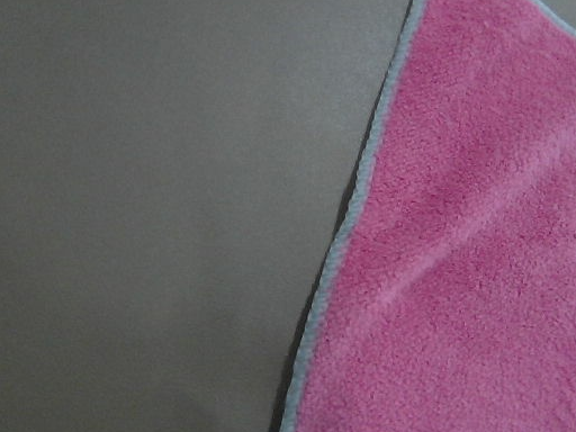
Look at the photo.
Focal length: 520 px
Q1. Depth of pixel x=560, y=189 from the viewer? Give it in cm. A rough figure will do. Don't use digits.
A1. Twenty-three centimetres.

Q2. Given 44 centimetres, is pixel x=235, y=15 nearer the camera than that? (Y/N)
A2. Y.

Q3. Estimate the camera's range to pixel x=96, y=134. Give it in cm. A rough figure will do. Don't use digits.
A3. Sixteen centimetres.

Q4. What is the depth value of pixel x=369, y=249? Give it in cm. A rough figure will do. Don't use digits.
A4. Nineteen centimetres.

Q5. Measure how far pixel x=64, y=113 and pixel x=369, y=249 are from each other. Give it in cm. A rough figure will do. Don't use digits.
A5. Eleven centimetres.

